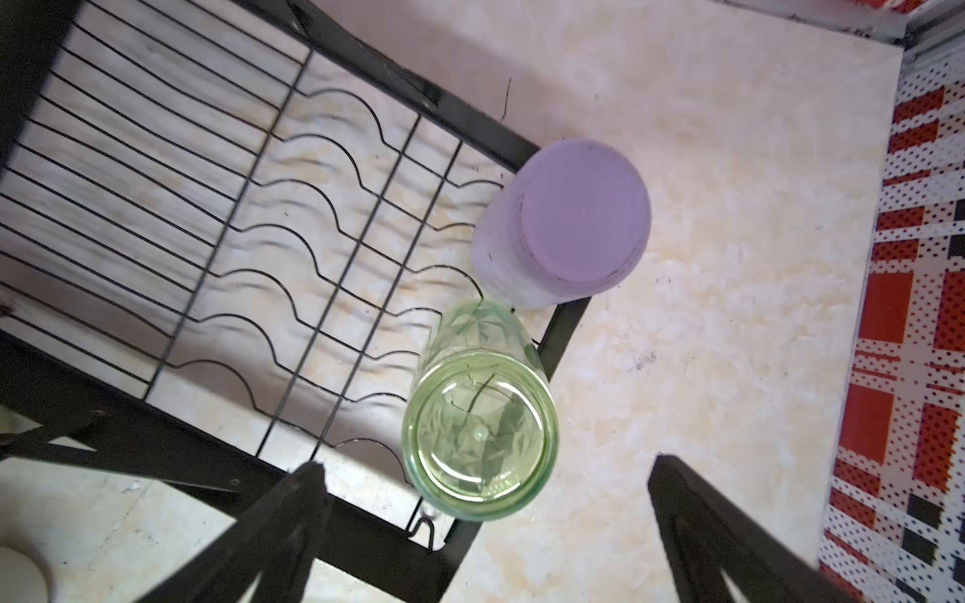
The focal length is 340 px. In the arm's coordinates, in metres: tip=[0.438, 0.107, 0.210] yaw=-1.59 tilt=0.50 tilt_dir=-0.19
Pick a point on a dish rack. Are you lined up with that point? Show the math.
Dish rack: at (249, 187)
Where the gripper would land: (478, 431)
Error right in the picture ≈ -0.168 m
Error up in the picture ≈ 0.132 m
Picture right, in the arm's axes = (cos(yaw), sin(yaw)) = (cos(-1.59), sin(-1.59)) = (-0.019, -1.000)
Picture up, in the arm's axes = (-sin(yaw), cos(yaw)) = (1.000, -0.019)
Move = error right × picture right + error up × picture up = -0.168 × (-0.019, -1.000) + 0.132 × (1.000, -0.019) = (0.135, 0.165) m
Target = tip + move = (0.438, 0.107) + (0.135, 0.165) = (0.573, 0.272) m
Distance to move = √(0.135² + 0.165²) = 0.213 m
Lined up (within 0.02 m)? 0.213 ≥ 0.02, so no
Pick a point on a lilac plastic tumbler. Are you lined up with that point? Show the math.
Lilac plastic tumbler: at (561, 235)
Where the gripper would land: (478, 431)
Error right in the picture ≈ 0.035 m
Error up in the picture ≈ 0.078 m
Picture right, in the arm's axes = (cos(yaw), sin(yaw)) = (cos(-1.59), sin(-1.59)) = (-0.019, -1.000)
Picture up, in the arm's axes = (-sin(yaw), cos(yaw)) = (1.000, -0.019)
Move = error right × picture right + error up × picture up = 0.035 × (-0.019, -1.000) + 0.078 × (1.000, -0.019) = (0.077, -0.036) m
Target = tip + move = (0.438, 0.107) + (0.077, -0.036) = (0.515, 0.071) m
Distance to move = √(0.077² + (-0.036)²) = 0.085 m
Lined up (within 0.02 m)? 0.085 ≥ 0.02, so no
